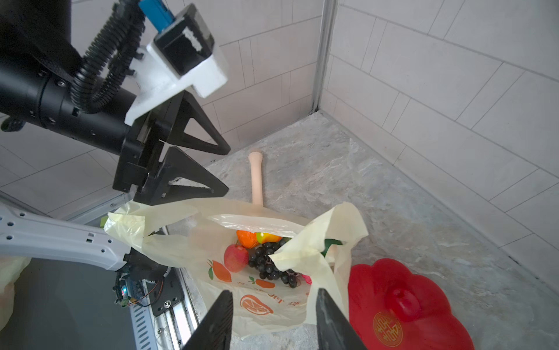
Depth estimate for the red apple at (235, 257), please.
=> 468 mm.
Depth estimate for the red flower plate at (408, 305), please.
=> 409 mm.
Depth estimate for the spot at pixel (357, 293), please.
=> 449 mm.
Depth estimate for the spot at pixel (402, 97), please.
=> 547 mm.
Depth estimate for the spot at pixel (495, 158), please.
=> 441 mm.
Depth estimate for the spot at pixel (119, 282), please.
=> 484 mm.
